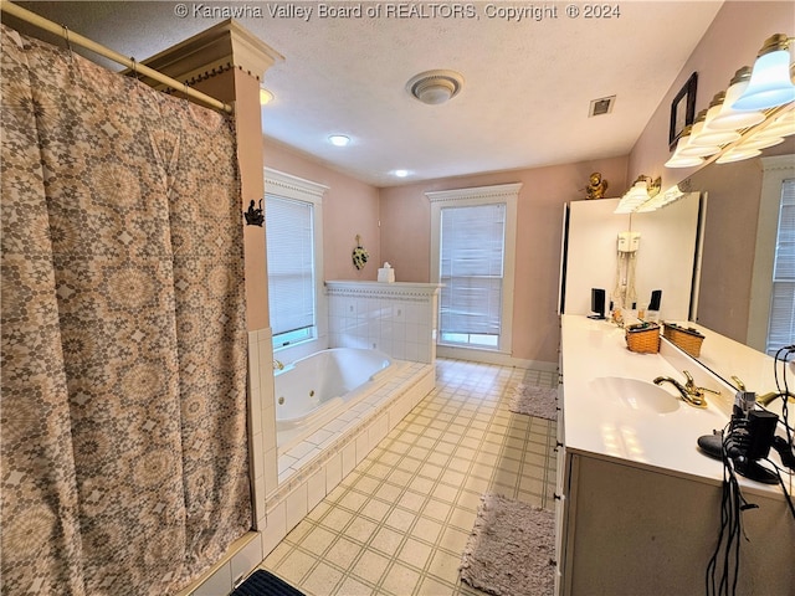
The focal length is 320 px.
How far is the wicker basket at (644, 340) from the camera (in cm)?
184.7
